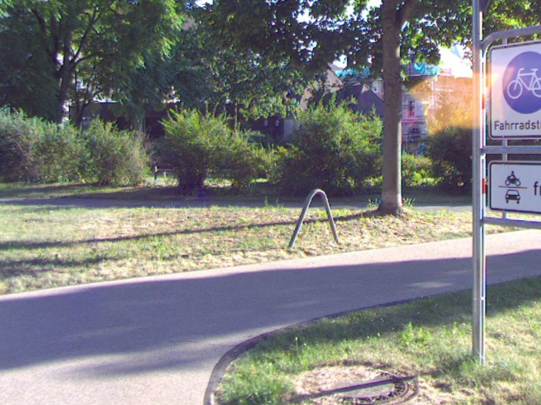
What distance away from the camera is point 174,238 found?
363 inches

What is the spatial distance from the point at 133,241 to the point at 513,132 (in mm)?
6103

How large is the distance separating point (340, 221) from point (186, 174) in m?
7.86

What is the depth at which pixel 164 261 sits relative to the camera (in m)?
7.70

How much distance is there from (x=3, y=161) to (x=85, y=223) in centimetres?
1134

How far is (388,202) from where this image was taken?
39.0 feet

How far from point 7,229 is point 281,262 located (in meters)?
5.27

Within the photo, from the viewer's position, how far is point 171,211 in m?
12.2

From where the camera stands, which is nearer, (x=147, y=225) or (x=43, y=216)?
(x=147, y=225)

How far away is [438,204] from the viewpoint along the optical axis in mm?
13557

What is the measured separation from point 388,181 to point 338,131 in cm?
507

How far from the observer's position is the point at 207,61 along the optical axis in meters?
49.2

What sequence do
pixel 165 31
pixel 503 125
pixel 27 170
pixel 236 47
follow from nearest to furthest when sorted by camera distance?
pixel 503 125
pixel 236 47
pixel 27 170
pixel 165 31

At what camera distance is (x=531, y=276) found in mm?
6928

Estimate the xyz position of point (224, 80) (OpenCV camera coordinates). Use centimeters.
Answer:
(-369, -949, 5403)

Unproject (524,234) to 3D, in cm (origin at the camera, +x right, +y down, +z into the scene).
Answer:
(376, 46, 978)

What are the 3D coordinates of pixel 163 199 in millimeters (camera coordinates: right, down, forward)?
(-2436, -85, 15654)

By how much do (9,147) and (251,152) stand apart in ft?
27.5

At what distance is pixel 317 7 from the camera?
11748mm

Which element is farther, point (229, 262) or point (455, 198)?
point (455, 198)

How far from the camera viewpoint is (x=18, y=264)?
7464 millimetres

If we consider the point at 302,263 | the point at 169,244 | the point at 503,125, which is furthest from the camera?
the point at 169,244
